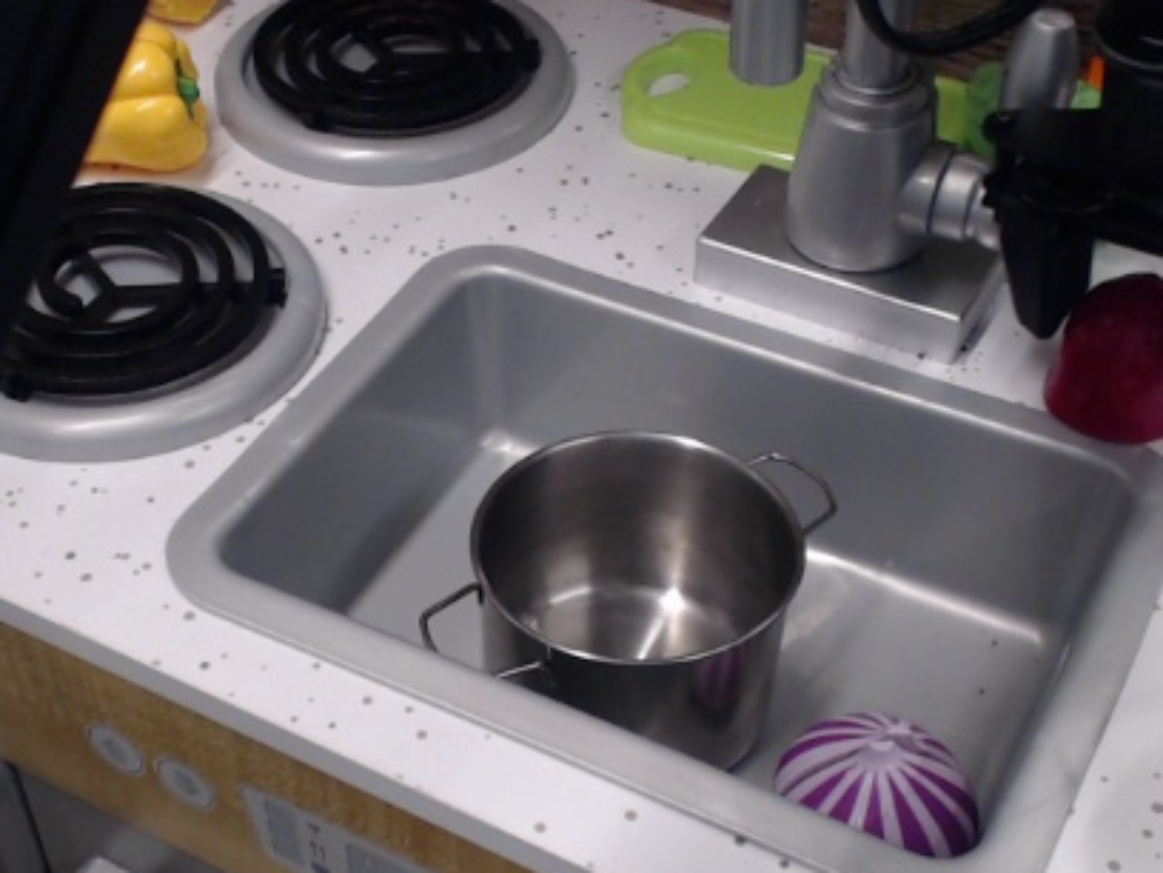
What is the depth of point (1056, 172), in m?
0.494
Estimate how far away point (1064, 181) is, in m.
0.501
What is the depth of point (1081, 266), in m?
0.528
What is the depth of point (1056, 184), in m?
0.497
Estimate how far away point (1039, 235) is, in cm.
49.7
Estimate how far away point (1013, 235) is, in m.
0.504
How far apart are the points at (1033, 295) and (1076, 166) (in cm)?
4.8
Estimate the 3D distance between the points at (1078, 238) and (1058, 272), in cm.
1.2
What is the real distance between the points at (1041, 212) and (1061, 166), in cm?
1.5
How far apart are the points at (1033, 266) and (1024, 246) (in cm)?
0.7
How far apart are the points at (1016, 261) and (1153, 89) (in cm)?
7.6
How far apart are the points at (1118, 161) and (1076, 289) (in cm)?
7.1
